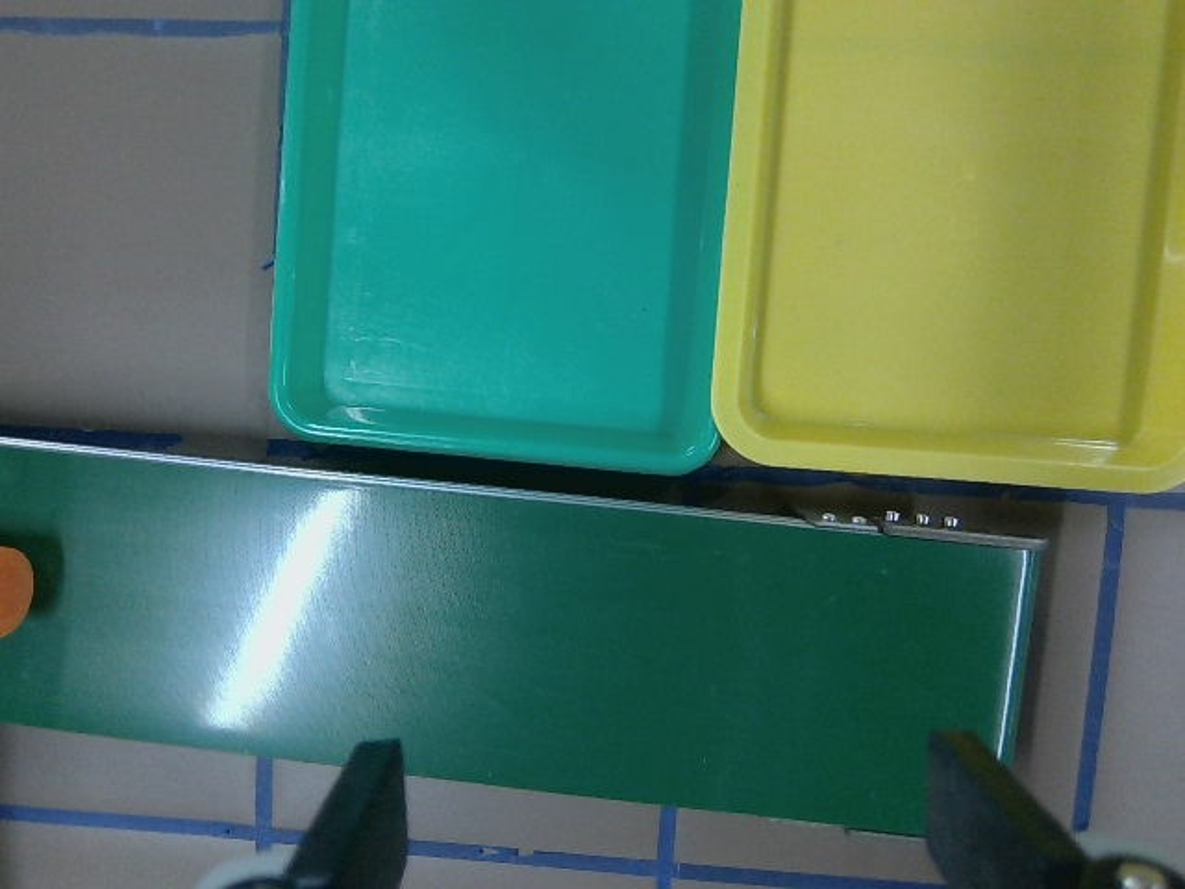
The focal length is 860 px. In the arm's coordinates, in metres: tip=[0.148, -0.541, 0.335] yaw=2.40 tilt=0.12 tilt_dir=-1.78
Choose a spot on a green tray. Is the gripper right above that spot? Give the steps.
Green tray: at (504, 180)
Where the gripper would land: (655, 554)
Error right in the picture ≈ -0.080 m
Error up in the picture ≈ 0.204 m
Picture right, in the arm's axes = (cos(yaw), sin(yaw)) = (cos(2.40), sin(2.40)) = (-0.737, 0.675)
Picture up, in the arm's axes = (-sin(yaw), cos(yaw)) = (-0.675, -0.737)
Move = error right × picture right + error up × picture up = -0.080 × (-0.737, 0.675) + 0.204 × (-0.675, -0.737) = (-0.079, -0.204) m
Target = tip + move = (0.148, -0.541) + (-0.079, -0.204) = (0.069, -0.745) m
Length of the move = √((-0.079)² + (-0.204)²) = 0.219 m
Lined up (within 0.02 m)? 0.219 ≥ 0.02, so no
